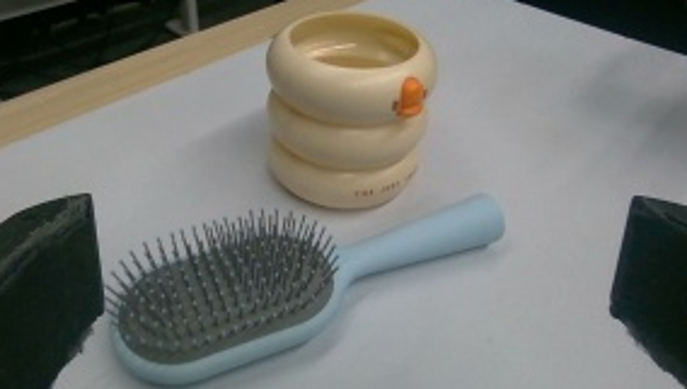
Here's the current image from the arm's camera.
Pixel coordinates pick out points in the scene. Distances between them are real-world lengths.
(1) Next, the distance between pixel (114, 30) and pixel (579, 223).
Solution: 2026mm
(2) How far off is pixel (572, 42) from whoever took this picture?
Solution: 572mm
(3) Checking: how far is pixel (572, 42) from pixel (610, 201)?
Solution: 263mm
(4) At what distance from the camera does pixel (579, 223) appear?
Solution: 359mm
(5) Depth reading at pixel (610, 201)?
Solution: 379mm
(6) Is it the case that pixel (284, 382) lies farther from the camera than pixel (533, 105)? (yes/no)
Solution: no
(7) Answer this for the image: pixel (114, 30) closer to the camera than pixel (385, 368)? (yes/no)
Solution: no
